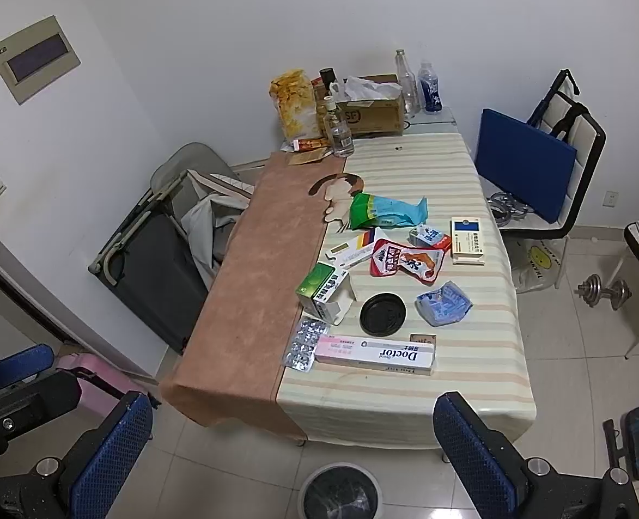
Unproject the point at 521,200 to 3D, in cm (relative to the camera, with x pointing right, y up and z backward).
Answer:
(78.9, 24.9, -112.9)

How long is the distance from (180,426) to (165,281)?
661 millimetres

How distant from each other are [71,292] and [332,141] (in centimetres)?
111.0

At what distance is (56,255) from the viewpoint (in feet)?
3.184

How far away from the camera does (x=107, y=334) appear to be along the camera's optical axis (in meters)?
1.184

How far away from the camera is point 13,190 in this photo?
789mm

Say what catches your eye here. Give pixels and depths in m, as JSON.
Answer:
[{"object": "black lid", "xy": [383, 315], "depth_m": 0.623}, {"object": "cloth-covered table", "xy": [475, 380], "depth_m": 0.491}, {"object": "green-blue bag", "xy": [385, 211], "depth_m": 0.772}, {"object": "black-lined bin", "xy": [340, 501], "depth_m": 0.894}, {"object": "green box", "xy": [323, 292], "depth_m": 0.602}]

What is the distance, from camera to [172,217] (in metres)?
1.382

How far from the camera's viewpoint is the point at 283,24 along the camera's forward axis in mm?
1033

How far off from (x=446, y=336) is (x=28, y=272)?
1294 millimetres

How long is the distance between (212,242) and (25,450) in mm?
1917

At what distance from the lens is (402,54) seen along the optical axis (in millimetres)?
1042

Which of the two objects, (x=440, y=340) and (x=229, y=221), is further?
(x=229, y=221)

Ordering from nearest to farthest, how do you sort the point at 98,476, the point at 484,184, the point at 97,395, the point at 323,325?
the point at 98,476
the point at 323,325
the point at 97,395
the point at 484,184

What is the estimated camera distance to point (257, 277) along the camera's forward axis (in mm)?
786

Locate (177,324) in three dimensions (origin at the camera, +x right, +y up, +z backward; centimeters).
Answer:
(-66.4, -29.7, -145.0)

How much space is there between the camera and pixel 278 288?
0.743 m

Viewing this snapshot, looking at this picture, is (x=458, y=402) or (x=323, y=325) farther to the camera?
(x=323, y=325)
